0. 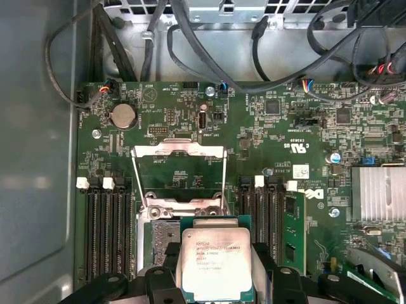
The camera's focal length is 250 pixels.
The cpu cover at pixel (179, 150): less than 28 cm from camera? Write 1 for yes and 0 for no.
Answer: 1
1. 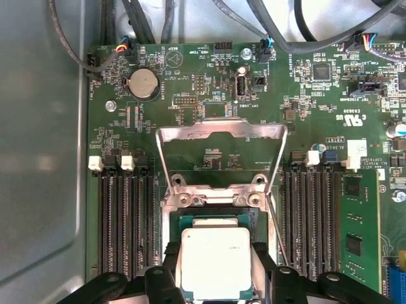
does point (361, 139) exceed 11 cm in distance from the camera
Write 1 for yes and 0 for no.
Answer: 1
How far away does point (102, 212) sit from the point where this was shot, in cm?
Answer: 16.9
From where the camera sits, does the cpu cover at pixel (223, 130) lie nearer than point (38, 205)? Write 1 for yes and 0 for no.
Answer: 0
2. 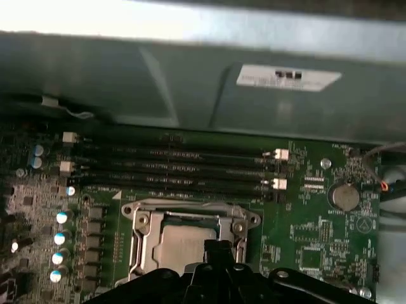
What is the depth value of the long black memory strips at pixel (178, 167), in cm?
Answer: 18.7
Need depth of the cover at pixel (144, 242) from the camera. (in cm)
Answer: 17.9
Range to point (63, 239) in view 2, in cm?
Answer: 17.6
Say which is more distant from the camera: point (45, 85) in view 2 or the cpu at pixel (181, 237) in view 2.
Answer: cpu at pixel (181, 237) in view 2
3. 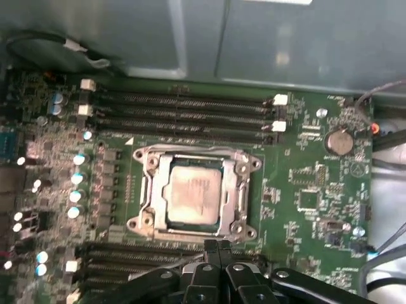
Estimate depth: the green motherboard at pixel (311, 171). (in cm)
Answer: 20.4
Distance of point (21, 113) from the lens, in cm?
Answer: 20.2
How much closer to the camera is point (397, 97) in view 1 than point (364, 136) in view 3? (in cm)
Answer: 3.5
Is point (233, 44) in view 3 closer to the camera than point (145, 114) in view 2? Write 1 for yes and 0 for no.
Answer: 1
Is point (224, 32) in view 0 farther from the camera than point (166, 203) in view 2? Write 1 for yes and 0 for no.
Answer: 1
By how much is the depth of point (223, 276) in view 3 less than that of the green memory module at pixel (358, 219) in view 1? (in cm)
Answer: 3.1
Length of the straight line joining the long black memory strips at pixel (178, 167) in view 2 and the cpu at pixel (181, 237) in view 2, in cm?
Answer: 5.0
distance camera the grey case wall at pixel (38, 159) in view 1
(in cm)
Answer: 12.8
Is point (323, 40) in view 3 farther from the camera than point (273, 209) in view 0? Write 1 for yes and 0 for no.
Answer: 0
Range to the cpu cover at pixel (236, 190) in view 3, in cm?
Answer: 19.6
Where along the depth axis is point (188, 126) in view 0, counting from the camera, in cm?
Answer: 20.8
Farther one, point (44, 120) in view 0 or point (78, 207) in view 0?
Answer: point (78, 207) in view 0
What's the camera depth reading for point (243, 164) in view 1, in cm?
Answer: 17.0
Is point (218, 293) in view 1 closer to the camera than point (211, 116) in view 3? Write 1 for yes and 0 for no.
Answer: 1
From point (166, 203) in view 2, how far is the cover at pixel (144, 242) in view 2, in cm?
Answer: 3.1
